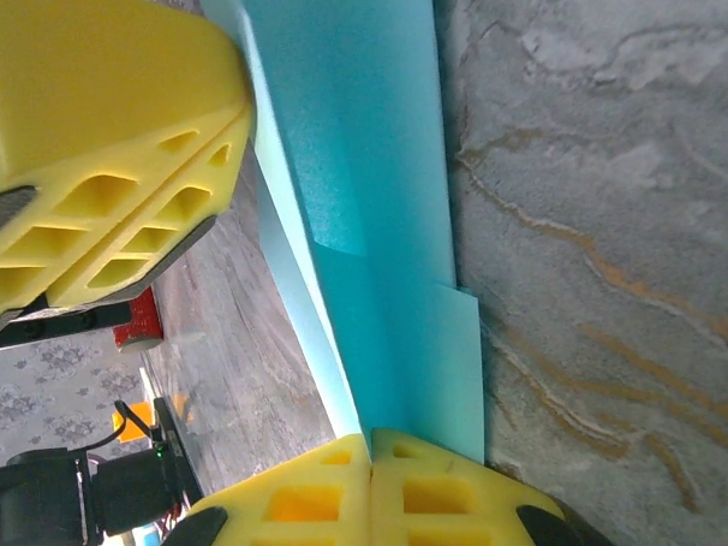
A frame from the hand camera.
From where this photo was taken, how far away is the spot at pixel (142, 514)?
Approximately 39.6 centimetres.
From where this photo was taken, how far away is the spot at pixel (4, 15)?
Approximately 6.2 centimetres.
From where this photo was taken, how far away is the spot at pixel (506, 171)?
Approximately 6.7 centimetres.
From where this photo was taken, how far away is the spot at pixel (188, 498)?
Approximately 37.1 centimetres.
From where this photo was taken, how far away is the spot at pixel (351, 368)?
Approximately 9.0 centimetres.
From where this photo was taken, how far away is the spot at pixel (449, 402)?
Approximately 8.2 centimetres.
